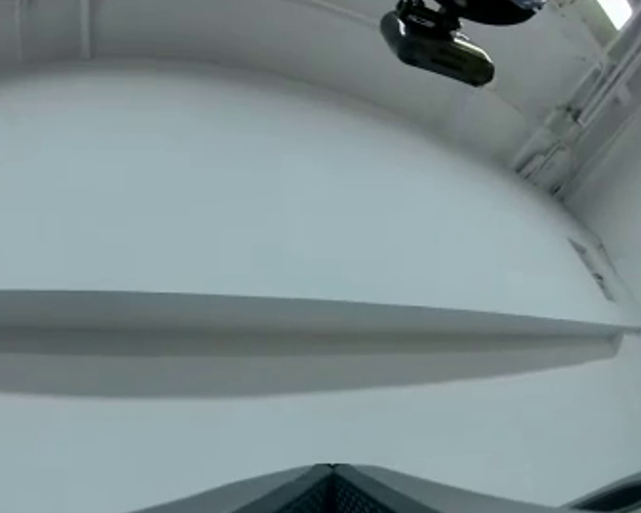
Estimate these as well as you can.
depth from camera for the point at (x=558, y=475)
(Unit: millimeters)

621 millimeters

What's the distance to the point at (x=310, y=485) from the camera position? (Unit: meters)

0.078 meters

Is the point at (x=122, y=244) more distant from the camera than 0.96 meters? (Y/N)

N

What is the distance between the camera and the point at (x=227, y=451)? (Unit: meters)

0.479 meters

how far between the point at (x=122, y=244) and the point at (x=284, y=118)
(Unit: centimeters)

90.3 centimeters

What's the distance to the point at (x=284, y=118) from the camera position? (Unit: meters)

1.226 meters

